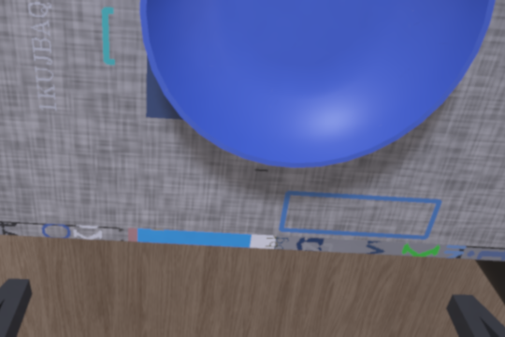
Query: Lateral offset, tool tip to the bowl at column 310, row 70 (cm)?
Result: Should be 5 cm right.
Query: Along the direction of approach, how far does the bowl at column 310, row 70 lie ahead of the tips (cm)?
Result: 19 cm or so.
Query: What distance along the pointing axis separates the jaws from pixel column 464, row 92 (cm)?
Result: Still 19 cm.
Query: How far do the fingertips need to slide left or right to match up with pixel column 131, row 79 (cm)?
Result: 5 cm left, roughly.
